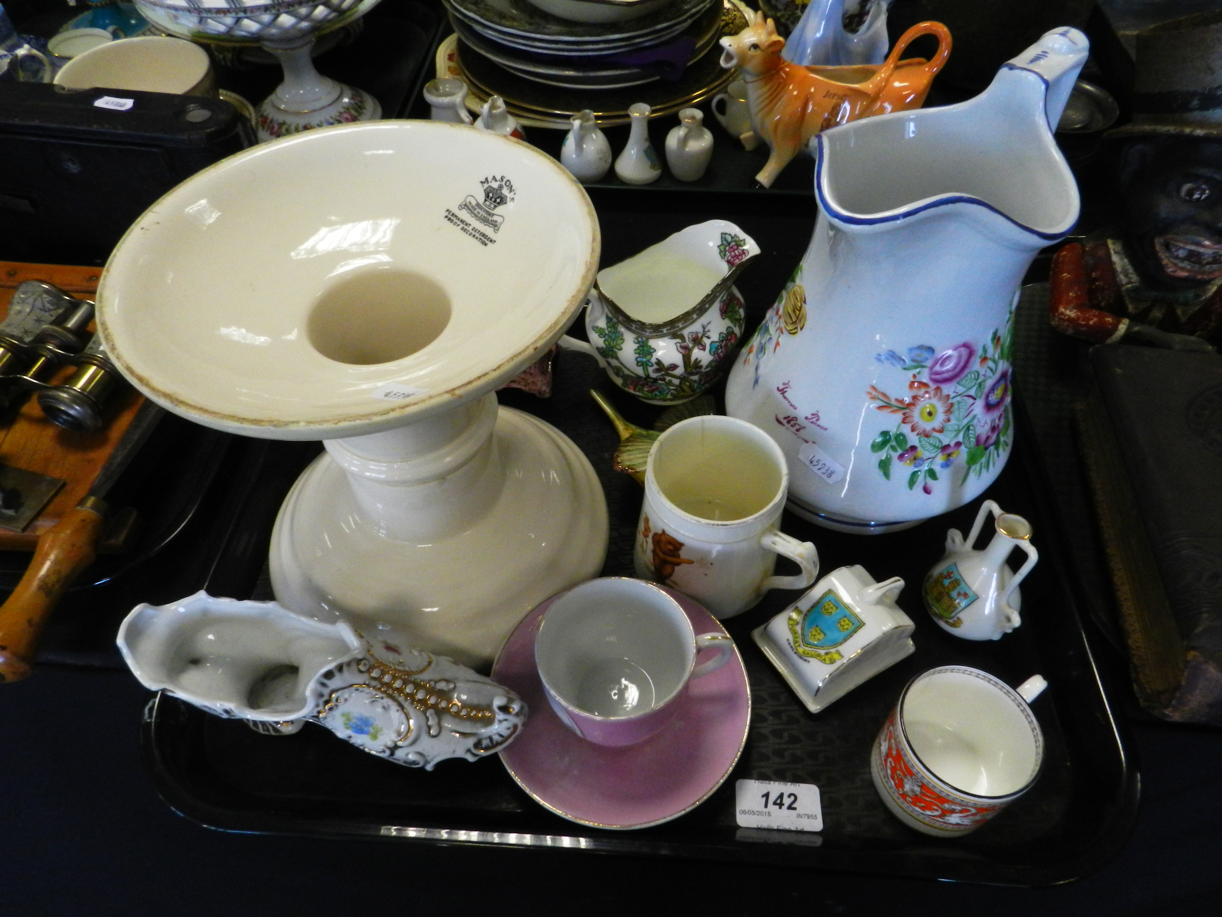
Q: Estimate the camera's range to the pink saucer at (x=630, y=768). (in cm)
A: 48.3 cm.
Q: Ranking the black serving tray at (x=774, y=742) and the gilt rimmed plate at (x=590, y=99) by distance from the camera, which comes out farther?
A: The gilt rimmed plate, I'd say.
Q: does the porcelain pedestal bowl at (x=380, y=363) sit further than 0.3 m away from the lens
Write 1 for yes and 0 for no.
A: 1
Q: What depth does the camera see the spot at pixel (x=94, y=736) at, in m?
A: Estimated at 0.600 m.
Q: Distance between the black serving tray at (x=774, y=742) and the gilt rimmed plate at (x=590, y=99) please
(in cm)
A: About 50.9 cm.
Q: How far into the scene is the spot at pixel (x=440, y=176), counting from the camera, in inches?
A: Depth: 18.4 in.
